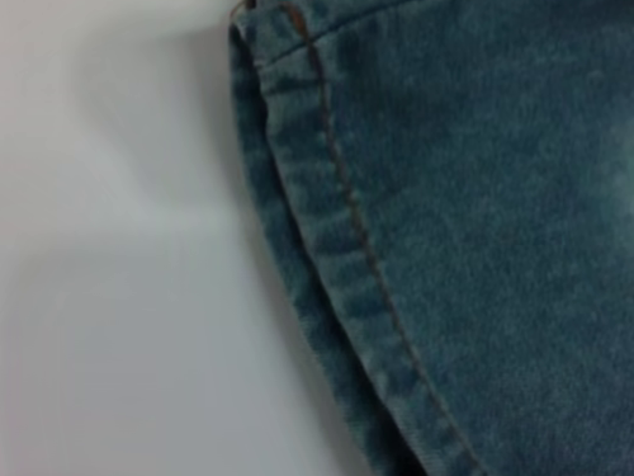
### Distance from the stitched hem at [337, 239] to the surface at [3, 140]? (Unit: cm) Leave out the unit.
9.4

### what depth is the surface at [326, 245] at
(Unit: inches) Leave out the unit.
8.3

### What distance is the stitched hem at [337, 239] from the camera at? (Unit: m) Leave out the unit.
0.212

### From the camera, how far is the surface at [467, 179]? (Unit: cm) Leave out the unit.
22.0

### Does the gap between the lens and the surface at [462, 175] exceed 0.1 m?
Yes.

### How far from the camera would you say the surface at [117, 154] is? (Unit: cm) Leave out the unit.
21.1

